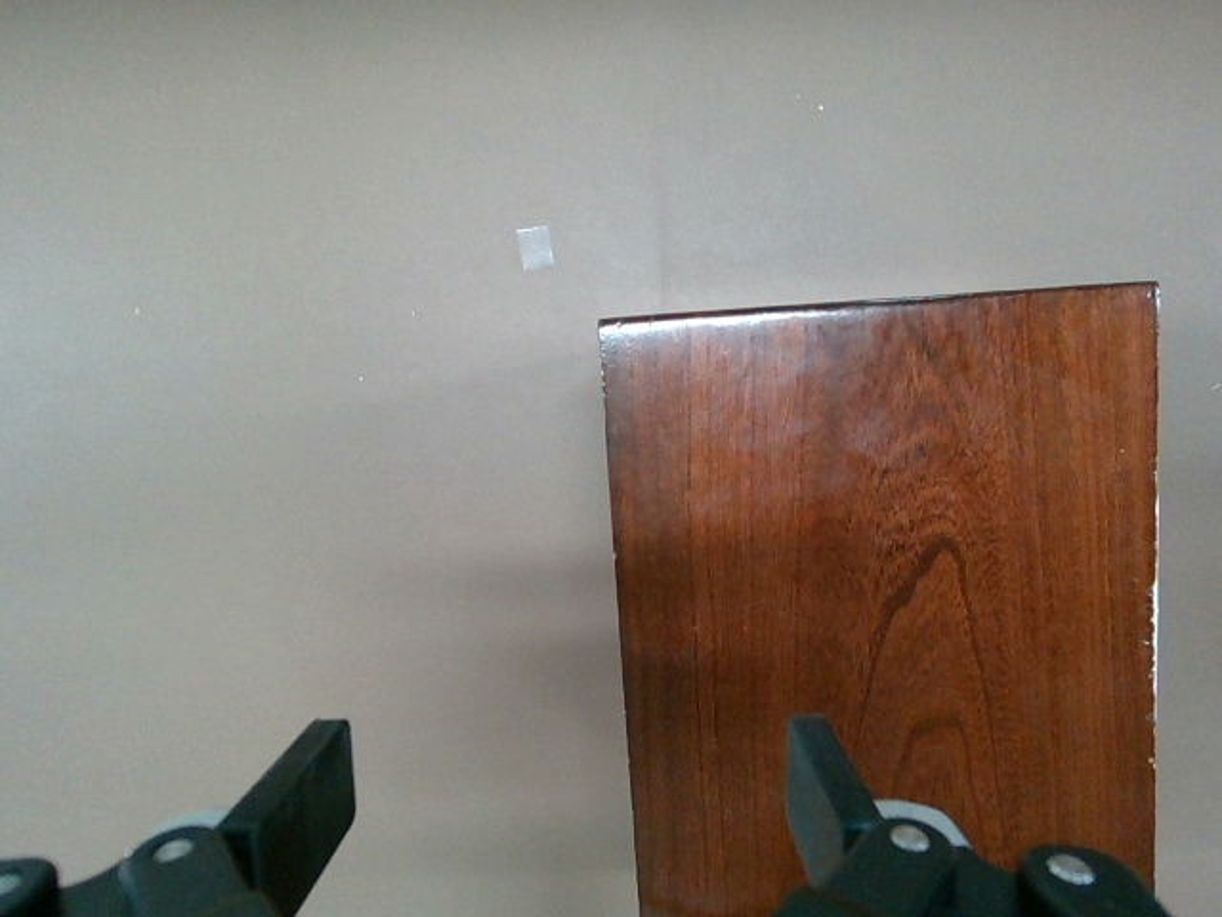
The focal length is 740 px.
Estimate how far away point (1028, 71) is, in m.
0.518
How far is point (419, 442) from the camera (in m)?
0.568
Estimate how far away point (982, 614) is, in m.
0.351
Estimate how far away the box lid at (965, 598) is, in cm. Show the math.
Actual size ≈ 25.4 cm
Endpoints: (618, 622), (1154, 586)
Size in the image = √((1154 - 618)² + (622 - 586)²) = 537 px
Distance = focal length × actual size / size in the image = 740 × 25.4 / 537 = 35.0 cm
